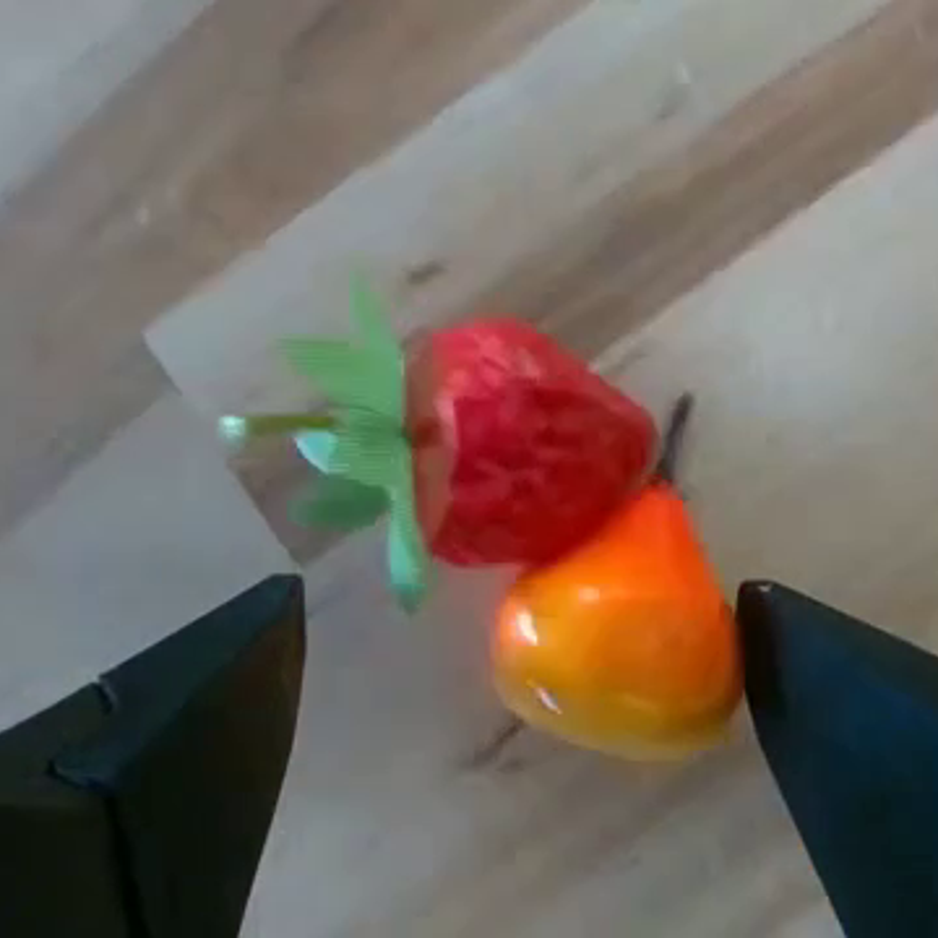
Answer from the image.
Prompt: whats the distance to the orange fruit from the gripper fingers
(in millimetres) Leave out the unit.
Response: 19

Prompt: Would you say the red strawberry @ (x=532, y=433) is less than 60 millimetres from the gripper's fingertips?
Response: yes

